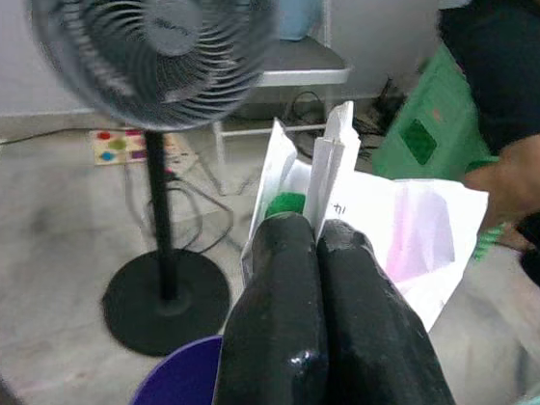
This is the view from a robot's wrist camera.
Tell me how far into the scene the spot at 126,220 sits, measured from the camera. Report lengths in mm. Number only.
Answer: 1089
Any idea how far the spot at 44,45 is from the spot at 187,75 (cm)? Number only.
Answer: 14.2
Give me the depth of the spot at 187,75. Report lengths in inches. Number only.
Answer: 18.2
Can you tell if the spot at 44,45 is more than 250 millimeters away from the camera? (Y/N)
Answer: Y.
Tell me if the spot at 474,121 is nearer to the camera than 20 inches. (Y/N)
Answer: N.
